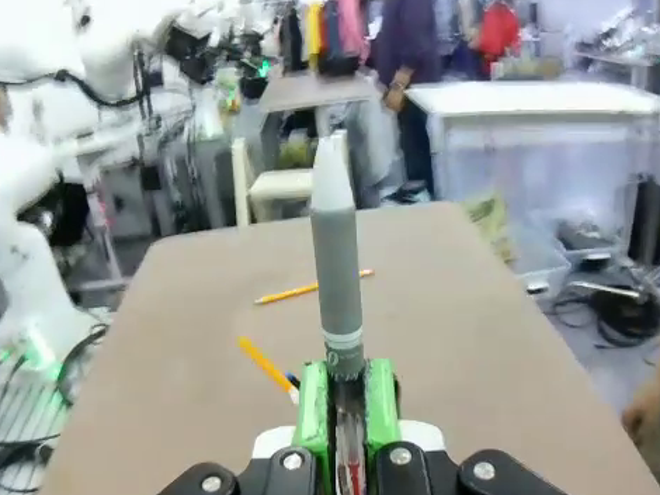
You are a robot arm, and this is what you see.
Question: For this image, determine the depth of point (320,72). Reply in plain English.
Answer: Roughly 2.87 metres from the viewpoint.

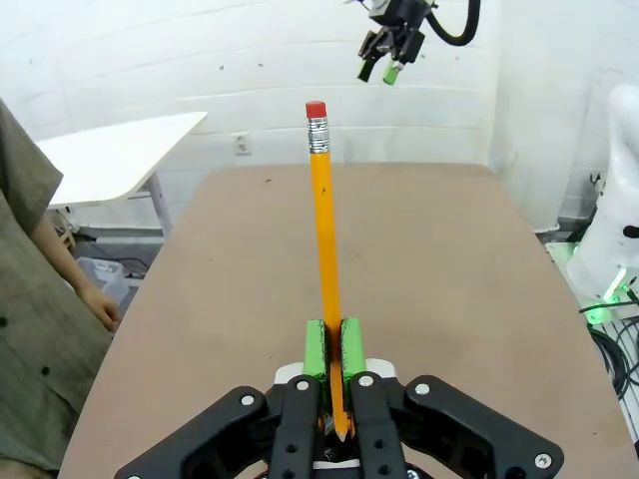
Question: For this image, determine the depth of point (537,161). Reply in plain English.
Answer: Roughly 1.57 metres from the viewpoint.

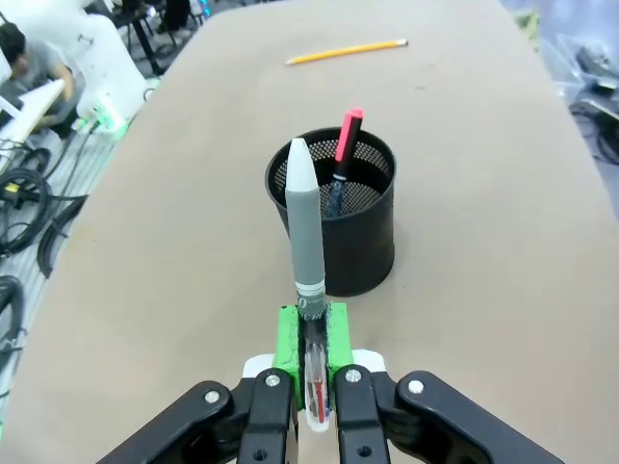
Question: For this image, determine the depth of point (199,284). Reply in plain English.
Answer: Roughly 0.32 metres from the viewpoint.

